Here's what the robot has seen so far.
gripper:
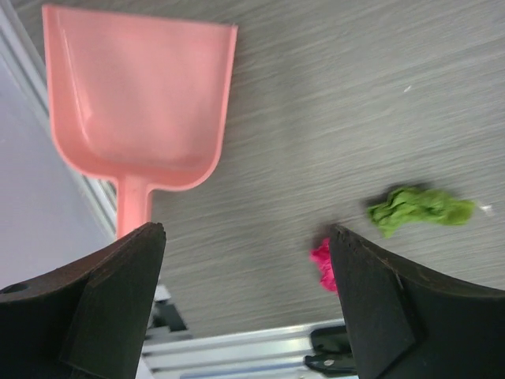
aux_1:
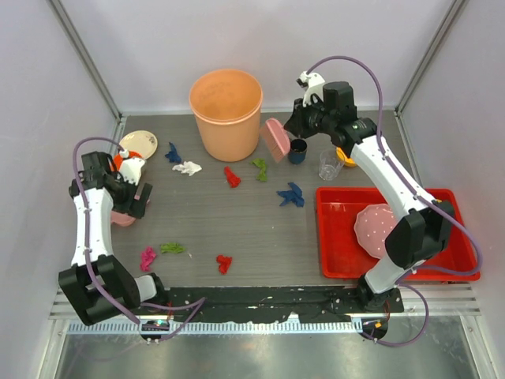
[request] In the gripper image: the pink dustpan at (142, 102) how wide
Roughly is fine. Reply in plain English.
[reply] Something like 139 mm.
